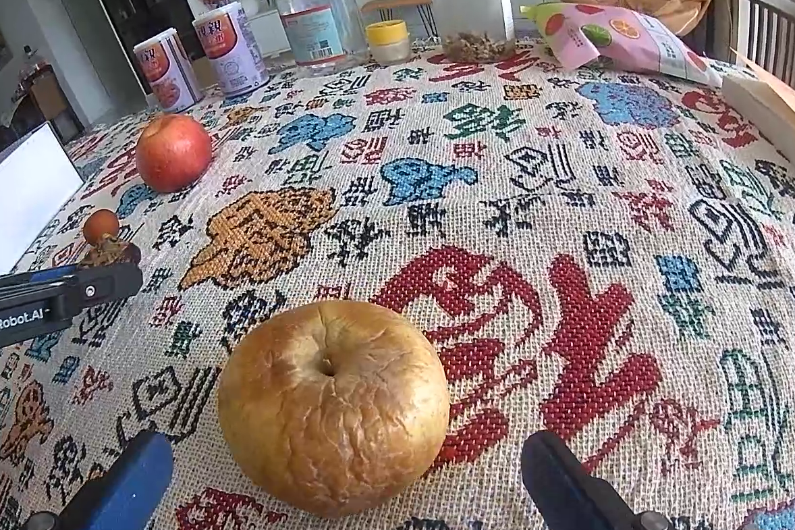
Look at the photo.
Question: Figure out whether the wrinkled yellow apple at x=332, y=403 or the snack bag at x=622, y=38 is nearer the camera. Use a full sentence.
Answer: Depth-wise, of the snack bag at x=622, y=38 and the wrinkled yellow apple at x=332, y=403, the nearer is the wrinkled yellow apple.

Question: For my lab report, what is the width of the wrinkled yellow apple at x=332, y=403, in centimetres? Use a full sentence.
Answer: The true width of the wrinkled yellow apple at x=332, y=403 is 6.1 centimetres.

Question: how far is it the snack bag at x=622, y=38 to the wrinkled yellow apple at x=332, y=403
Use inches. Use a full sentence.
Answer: The straight-line distance between the snack bag at x=622, y=38 and the wrinkled yellow apple at x=332, y=403 is 16.6 inches.

